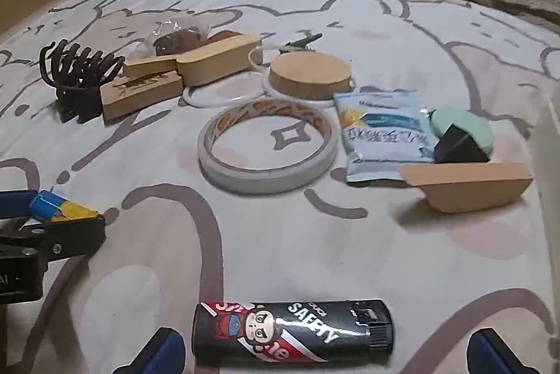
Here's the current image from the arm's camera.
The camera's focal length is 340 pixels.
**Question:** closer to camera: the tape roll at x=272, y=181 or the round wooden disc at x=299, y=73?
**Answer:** It's the tape roll.

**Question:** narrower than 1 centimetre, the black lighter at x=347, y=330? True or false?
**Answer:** false

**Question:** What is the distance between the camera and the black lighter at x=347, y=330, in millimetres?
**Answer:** Close to 125 millimetres.

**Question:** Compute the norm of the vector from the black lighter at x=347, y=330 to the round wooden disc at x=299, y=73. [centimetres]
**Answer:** The distance is about 19.6 centimetres.

